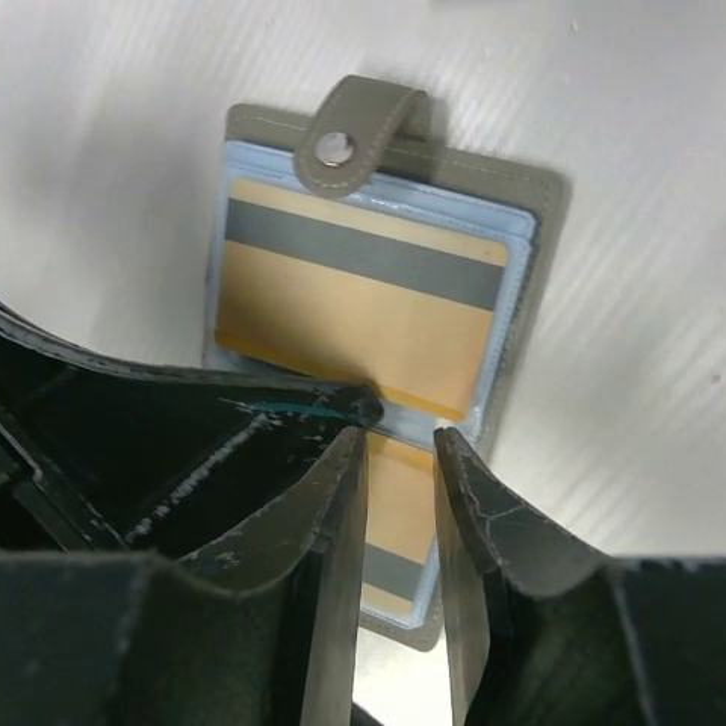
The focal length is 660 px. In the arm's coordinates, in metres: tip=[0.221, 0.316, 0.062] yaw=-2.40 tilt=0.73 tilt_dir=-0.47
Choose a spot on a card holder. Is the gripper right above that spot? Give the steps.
Card holder: at (387, 230)
Going straight down, the gripper lands at: (449, 388)
Error right in the picture ~ -0.019 m
Error up in the picture ~ 0.046 m
Picture right, in the arm's axes = (cos(yaw), sin(yaw)) = (cos(-2.40), sin(-2.40)) = (-0.737, -0.675)
Picture up, in the arm's axes = (-sin(yaw), cos(yaw)) = (0.675, -0.737)
Move = error right * picture right + error up * picture up = -0.019 * (-0.737, -0.675) + 0.046 * (0.675, -0.737) = (0.045, -0.021) m
New position = tip + move = (0.221, 0.316) + (0.045, -0.021) = (0.266, 0.295) m
Length of the move = sqrt(0.045**2 + (-0.021)**2) = 0.050 m
Lined up (within 0.02 m)? 0.050 >= 0.02, so no
